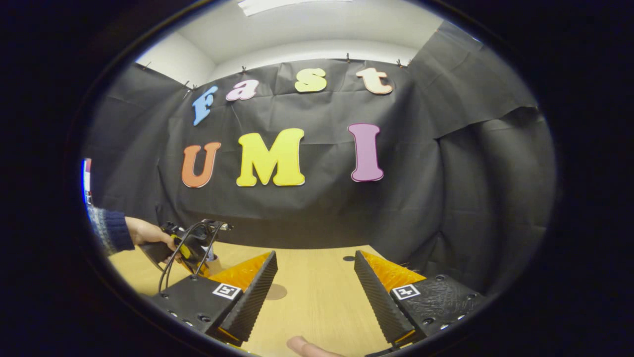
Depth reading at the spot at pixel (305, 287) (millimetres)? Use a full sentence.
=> The picture puts the spot at pixel (305, 287) at a depth of 388 mm.
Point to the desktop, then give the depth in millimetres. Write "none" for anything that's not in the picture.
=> (317, 298), 332 mm
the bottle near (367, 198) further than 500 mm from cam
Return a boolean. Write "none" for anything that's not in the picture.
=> none
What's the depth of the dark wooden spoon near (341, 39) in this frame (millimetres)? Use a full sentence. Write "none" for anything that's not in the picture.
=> none
